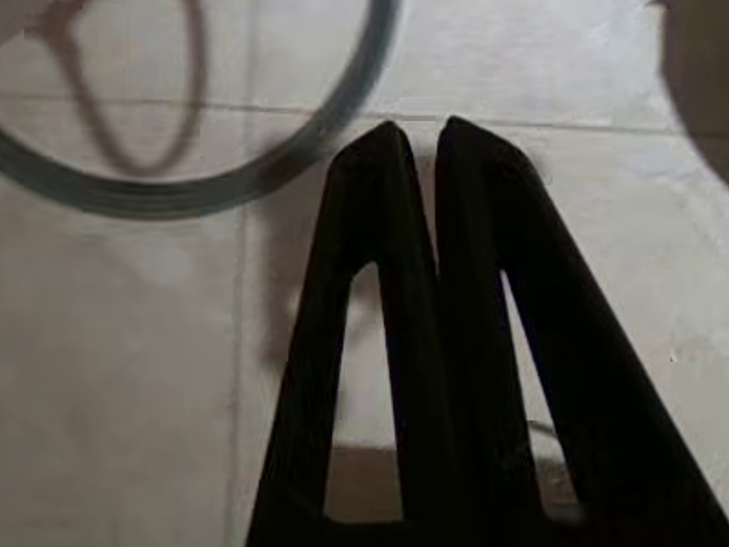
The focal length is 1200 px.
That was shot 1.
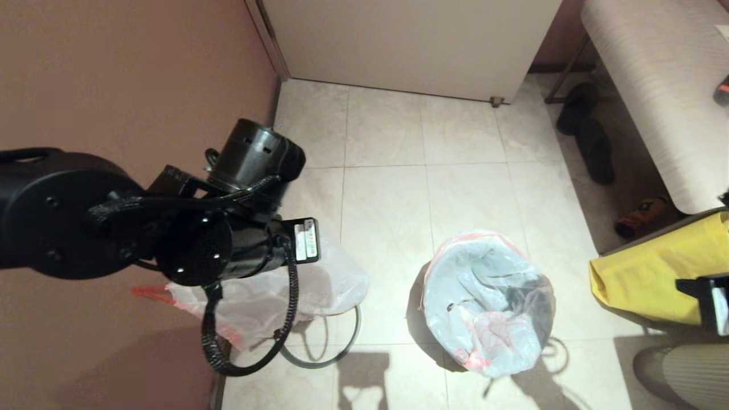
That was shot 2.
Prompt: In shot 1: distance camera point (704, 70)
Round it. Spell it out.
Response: Sixty-four centimetres.

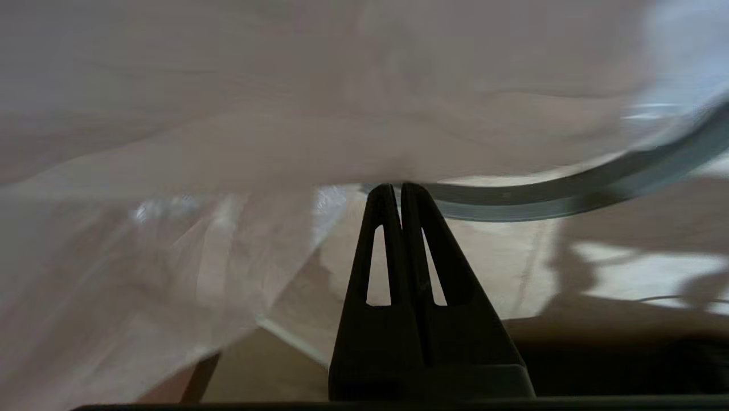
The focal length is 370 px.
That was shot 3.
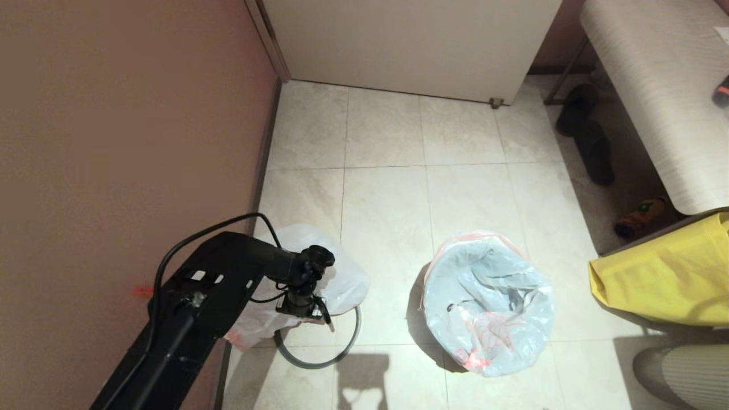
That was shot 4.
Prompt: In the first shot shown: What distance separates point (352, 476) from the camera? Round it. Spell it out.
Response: Seventy-four centimetres.

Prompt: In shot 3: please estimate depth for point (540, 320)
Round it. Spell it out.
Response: Thirty-nine centimetres.

